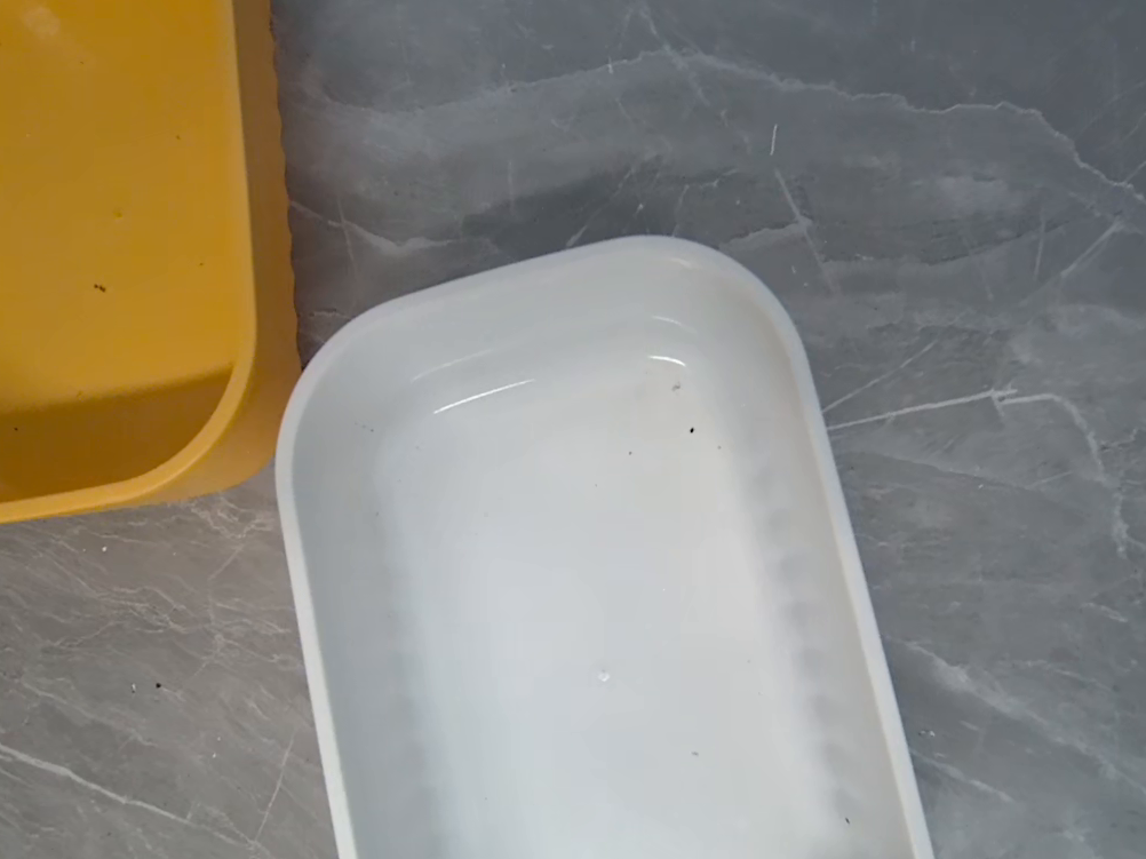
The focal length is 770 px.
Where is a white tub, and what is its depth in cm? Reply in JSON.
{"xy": [578, 628], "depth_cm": 28.7}
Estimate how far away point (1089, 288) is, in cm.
28.9
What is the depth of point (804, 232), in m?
0.30
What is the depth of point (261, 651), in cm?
29.6
